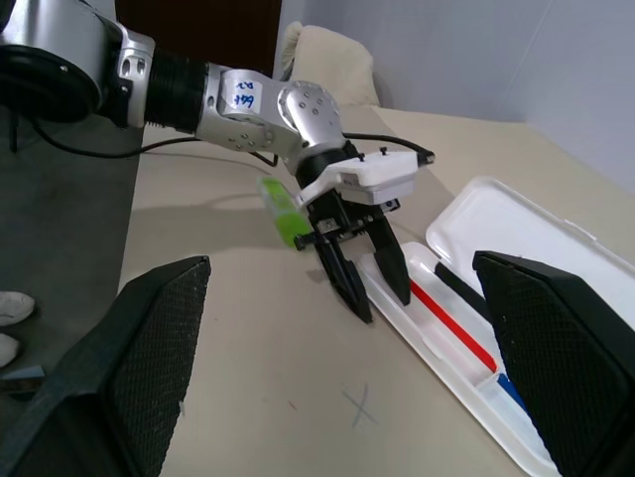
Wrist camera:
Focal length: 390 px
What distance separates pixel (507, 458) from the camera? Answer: 24.2cm
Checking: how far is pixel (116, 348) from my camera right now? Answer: 6.0cm
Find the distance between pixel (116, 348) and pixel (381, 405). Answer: 23.4cm
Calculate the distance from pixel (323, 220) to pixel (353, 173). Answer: 6.1cm
